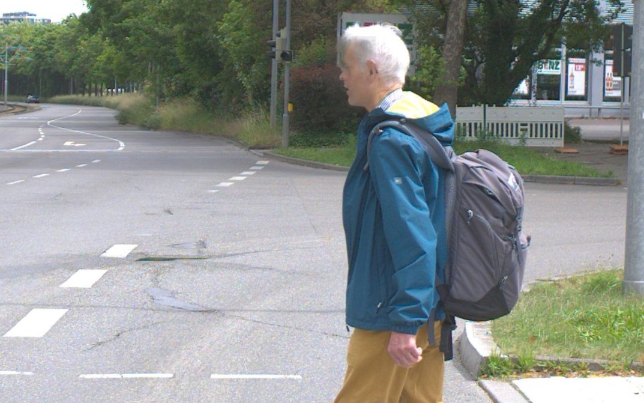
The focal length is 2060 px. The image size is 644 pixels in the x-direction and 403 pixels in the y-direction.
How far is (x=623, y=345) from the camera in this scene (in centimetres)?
1174

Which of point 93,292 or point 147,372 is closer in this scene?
point 147,372

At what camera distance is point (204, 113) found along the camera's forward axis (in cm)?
7679

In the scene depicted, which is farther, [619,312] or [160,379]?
[619,312]

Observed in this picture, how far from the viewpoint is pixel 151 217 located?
2492cm

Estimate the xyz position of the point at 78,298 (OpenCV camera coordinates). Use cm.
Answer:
(-177, 71, 1497)

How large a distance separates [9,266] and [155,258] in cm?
168

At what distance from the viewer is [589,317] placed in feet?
42.5

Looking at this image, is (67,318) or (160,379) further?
(67,318)

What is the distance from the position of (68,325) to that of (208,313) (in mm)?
1300

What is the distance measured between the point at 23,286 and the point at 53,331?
9.39 feet

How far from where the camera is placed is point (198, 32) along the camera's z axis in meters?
74.5

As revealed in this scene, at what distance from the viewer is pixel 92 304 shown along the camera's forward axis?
1464 centimetres

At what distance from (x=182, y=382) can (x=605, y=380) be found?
2251 mm

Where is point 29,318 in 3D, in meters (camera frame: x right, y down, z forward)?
(-1.96, 0.78, 13.75)

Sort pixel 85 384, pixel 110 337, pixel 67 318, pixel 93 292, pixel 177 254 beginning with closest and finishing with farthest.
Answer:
1. pixel 85 384
2. pixel 110 337
3. pixel 67 318
4. pixel 93 292
5. pixel 177 254

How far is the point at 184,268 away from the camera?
17840 mm

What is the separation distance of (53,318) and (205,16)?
5827 centimetres

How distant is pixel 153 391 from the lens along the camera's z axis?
1069cm

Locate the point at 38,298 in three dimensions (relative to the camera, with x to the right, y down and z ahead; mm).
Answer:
(-2065, 704, 14938)

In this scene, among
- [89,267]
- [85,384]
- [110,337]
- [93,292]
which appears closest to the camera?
[85,384]

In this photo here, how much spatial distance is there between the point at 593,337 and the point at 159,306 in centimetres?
388

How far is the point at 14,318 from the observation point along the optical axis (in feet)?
45.0
